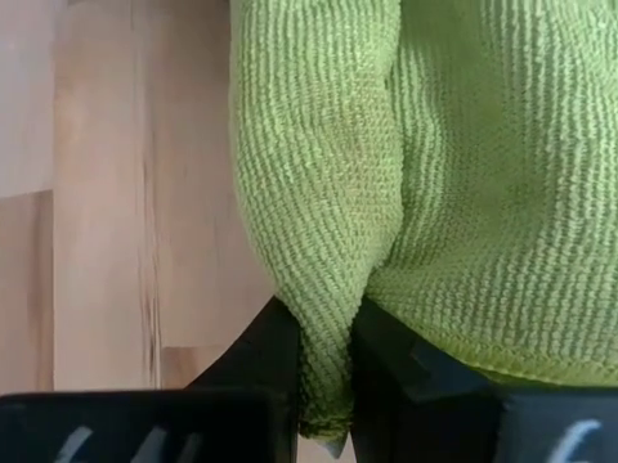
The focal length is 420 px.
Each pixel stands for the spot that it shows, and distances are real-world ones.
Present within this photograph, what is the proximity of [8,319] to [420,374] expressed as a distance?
12.3 cm

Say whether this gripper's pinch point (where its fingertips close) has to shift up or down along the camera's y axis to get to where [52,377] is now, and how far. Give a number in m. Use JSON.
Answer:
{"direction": "down", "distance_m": 0.024}

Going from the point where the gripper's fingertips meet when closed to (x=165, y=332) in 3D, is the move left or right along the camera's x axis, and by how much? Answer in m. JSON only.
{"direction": "left", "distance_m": 0.040}

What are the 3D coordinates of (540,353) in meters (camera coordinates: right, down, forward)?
(0.047, 0.025, 0.089)

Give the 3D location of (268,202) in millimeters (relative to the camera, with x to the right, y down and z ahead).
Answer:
(-9, -6, 91)

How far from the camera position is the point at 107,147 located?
0.115m

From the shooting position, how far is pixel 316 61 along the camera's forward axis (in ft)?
0.311

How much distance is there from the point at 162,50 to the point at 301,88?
4.7cm

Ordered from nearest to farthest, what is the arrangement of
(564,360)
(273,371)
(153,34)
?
(273,371), (564,360), (153,34)

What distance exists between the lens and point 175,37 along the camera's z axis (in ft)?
0.369

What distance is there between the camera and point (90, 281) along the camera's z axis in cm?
11.4

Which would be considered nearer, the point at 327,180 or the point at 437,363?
the point at 437,363

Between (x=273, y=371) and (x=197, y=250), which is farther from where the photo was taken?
(x=197, y=250)

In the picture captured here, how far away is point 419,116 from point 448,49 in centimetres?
1.6

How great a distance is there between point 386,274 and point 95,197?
0.083 m

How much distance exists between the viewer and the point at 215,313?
0.105m

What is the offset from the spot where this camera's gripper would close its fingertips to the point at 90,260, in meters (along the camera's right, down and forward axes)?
(-0.064, -0.011, 0.005)

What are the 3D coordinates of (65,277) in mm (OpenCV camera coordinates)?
(-71, 13, 116)

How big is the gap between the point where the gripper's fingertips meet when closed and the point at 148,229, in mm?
49

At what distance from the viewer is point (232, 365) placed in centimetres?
6.4

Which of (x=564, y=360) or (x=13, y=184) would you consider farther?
(x=13, y=184)

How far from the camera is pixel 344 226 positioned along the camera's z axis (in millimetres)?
92

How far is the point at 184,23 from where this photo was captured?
11.2 cm

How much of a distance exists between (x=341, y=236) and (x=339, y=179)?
0.013m

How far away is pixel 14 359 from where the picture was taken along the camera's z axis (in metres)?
0.119

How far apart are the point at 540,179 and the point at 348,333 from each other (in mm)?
51

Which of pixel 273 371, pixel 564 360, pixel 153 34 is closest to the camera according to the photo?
pixel 273 371
